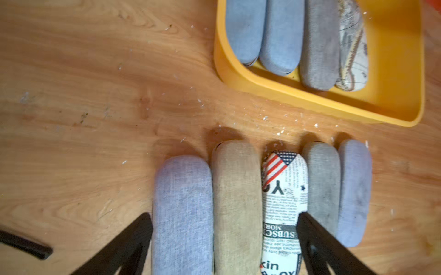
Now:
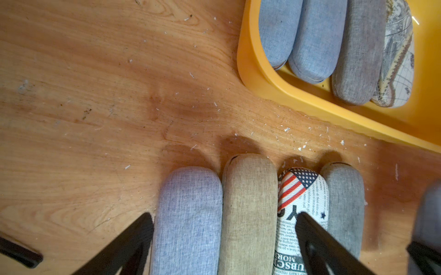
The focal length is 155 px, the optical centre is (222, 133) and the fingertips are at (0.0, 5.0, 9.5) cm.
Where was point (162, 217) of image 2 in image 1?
[159, 199]
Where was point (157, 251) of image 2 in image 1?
[157, 229]
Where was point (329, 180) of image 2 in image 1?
[309, 154]
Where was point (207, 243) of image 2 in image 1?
[201, 220]
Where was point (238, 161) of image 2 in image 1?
[222, 147]
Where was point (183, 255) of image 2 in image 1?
[180, 231]
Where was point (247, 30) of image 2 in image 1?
[217, 34]
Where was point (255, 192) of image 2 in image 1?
[239, 172]
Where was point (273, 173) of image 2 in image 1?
[254, 154]
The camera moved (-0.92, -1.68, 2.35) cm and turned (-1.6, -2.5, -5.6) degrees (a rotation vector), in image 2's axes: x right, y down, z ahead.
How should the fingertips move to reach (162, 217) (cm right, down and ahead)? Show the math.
In image 1: (159, 199)
Lens distortion: small
Corrected for the turn = (159, 199) rotated by (1.6, 2.5, 5.6) degrees = (162, 187)
Disparity in y = 187 - 217 = -30 px
Pixels from centre = 187 - 133 = 54 px
Depth = (focal length * move down - pixels from centre * move ahead) / disparity = (155 * (-1.68) - 54 * 2.35) / (-30) = (-260.4 - 126.9) / (-30) = -387.3 / (-30) = 12.9 cm
Right of the camera: about -5.0 cm
Down from the camera: about 6.6 cm
From the fingertips = (right, down, depth) - fingertips = (-5.0, 6.6, 12.9) - (0.0, 5.0, 9.5) = (-5.0, 1.6, 3.4) cm
Would the fingertips close on that exact spot? no
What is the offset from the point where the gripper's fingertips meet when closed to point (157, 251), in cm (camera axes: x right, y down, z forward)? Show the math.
In image 1: (157, 229)
Lens distortion: small
Corrected for the turn = (157, 229) rotated by (1.6, 2.5, 5.6) degrees = (157, 215)
Disparity in y = 215 - 251 = -36 px
Pixels from centre = 215 - 133 = 82 px
Depth = (focal length * move down - pixels from centre * move ahead) / disparity = (155 * (-1.68) - 82 * 2.35) / (-36) = (-260.4 - 192.7) / (-36) = -453.1 / (-36) = 12.6 cm
Right of the camera: about -5.3 cm
Down from the camera: about 9.1 cm
From the fingertips = (right, down, depth) - fingertips = (-5.3, 9.1, 12.6) - (0.0, 5.0, 9.5) = (-5.3, 4.1, 3.1) cm
Would the fingertips close on that exact spot? no
